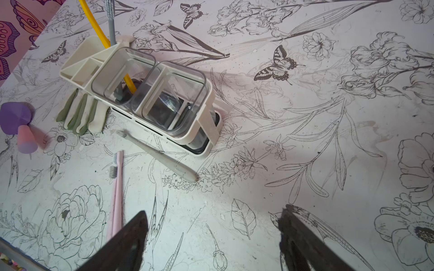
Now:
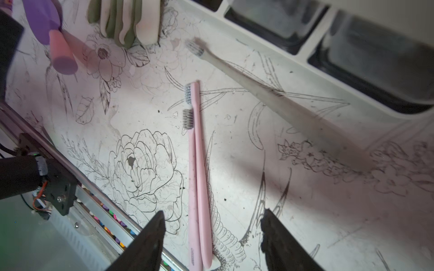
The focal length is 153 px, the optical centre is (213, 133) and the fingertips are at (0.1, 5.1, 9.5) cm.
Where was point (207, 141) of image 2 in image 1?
[125, 185]
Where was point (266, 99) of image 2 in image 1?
[155, 156]
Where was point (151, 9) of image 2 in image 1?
[100, 115]
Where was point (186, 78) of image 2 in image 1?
[116, 149]
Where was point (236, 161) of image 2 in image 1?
[141, 193]
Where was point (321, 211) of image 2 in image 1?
[182, 211]
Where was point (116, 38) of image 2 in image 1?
[74, 130]
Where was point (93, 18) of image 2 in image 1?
[60, 119]
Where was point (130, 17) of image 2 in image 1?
[86, 119]
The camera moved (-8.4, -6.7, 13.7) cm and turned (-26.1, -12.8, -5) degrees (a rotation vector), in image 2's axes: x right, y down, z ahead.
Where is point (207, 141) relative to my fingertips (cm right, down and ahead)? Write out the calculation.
Match in image 1: (125, 185)
Lens distortion: small
Corrected for the turn = (125, 185) rotated by (26.1, 12.8, 5) degrees = (168, 106)
Parallax in x = 168 - 207 = -39 px
Pixels from centre = 168 - 213 = -45 px
Depth = (focal length · move right - pixels from centre · move ahead) / parallax = (153 · (-8.4) - (-45) · 13.7) / (-39) = (-1285.2 - (-616.5)) / (-39) = -668.7 / (-39) = 17.1 cm
Right of the camera = (x - centre x) · depth / focal length = (207 - 213) · 17.1 / 153 = -0.7 cm
Down from the camera = (y - centre y) · depth / focal length = (141 - 133) · 17.1 / 153 = 0.9 cm
Offset = (right, down, depth) - fingertips = (-0.7, 0.9, 17.1) - (0.1, 5.1, 9.5) = (-0.8, -4.2, 7.6) cm
Between the fingers? no
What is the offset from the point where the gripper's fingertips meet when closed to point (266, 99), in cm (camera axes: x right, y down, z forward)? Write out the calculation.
Match in image 1: (155, 156)
Lens distortion: small
Corrected for the turn = (155, 156) rotated by (26.1, 12.8, 5) degrees = (192, 81)
Parallax in x = 192 - 266 = -74 px
Pixels from centre = 192 - 213 = -21 px
Depth = (focal length · move right - pixels from centre · move ahead) / parallax = (153 · (-8.4) - (-21) · 13.7) / (-74) = (-1285.2 - (-287.7)) / (-74) = -997.5 / (-74) = 13.5 cm
Right of the camera ≈ 4.7 cm
Down from the camera ≈ -2.8 cm
Offset = (right, down, depth) - fingertips = (4.7, -2.8, 13.5) - (0.1, 5.1, 9.5) = (4.6, -7.9, 4.0) cm
Between the fingers? no
